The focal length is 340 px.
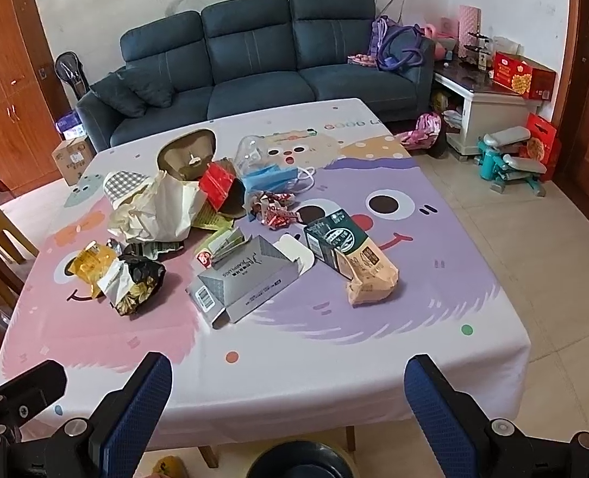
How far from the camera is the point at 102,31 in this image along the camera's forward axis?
1.992 metres

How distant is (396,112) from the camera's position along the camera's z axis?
1.839 metres

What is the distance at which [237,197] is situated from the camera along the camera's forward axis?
0.474 metres

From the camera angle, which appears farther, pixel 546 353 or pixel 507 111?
pixel 507 111

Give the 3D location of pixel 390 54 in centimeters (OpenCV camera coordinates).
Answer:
(62.4, -121.6, 189.2)

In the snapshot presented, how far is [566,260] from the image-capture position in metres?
1.210

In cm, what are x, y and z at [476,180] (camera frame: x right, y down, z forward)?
(101.3, -34.2, 165.9)

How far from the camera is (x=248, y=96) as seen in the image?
1.774m

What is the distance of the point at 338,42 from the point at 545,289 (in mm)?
1930

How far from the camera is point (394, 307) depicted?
1.102 feet

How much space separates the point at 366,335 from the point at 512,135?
1962 millimetres

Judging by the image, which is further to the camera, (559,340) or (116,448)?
(559,340)

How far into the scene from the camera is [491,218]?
1.439m

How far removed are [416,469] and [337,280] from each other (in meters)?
0.749

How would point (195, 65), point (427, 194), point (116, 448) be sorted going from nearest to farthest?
point (116, 448), point (427, 194), point (195, 65)

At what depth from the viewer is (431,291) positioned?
345mm

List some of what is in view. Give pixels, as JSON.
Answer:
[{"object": "grey box", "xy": [240, 285]}]

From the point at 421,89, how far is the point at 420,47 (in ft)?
0.880
